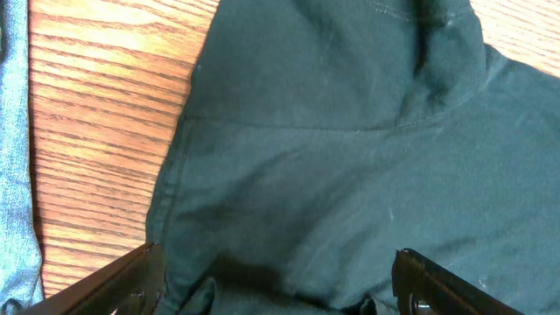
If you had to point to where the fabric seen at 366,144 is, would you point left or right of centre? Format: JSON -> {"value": "right"}
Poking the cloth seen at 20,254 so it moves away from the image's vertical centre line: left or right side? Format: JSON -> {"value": "right"}
